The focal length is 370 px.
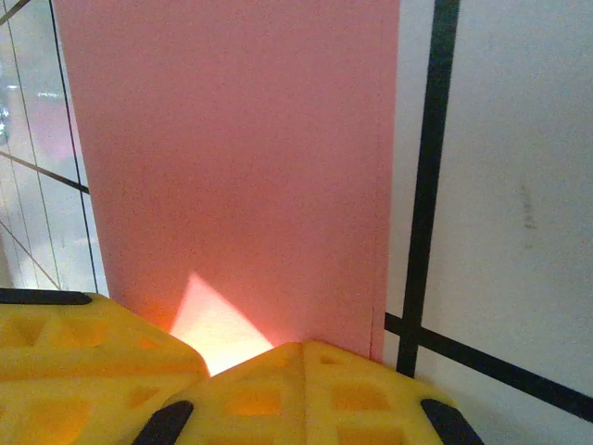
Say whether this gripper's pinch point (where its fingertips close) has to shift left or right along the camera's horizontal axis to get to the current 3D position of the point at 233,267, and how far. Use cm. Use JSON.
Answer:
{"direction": "left", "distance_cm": 2.0}

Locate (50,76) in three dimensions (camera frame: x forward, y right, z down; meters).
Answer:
(0.191, -0.130, -0.079)

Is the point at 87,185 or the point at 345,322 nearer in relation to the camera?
the point at 345,322

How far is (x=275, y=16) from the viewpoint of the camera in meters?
0.073

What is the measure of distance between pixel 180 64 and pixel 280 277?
0.064 meters

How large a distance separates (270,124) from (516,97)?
48 mm

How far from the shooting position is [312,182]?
76 mm

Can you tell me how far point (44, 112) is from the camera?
0.214 meters

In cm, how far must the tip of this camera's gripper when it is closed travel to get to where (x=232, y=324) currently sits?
2.7

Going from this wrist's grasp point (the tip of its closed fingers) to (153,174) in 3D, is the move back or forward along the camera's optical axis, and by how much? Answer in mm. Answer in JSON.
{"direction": "forward", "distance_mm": 32}

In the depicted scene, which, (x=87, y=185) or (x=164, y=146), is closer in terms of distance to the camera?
(x=164, y=146)

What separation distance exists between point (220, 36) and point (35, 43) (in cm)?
17.4

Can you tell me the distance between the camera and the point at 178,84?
0.102 metres

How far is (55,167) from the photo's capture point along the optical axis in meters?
0.221

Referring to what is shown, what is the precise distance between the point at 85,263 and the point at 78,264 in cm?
1.8

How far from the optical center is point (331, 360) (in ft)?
0.260

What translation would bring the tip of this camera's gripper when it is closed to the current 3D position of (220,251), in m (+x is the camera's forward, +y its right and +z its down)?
(0.013, -0.024, -0.027)

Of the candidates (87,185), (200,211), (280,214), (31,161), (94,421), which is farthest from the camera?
(31,161)

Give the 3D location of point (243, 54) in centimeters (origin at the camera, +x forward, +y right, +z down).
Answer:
(8.2, -1.2, -3.9)

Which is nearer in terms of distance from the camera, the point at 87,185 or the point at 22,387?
the point at 22,387

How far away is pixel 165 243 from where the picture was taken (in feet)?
0.429

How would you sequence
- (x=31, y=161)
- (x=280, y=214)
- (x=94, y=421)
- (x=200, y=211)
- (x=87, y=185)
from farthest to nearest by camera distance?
(x=31, y=161) → (x=87, y=185) → (x=200, y=211) → (x=280, y=214) → (x=94, y=421)

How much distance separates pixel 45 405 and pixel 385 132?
0.251 feet

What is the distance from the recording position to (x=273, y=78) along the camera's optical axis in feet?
0.252

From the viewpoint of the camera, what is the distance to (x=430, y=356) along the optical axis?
67 mm

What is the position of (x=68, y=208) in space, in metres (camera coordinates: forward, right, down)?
(0.221, -0.139, -0.011)

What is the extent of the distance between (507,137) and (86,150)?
176mm
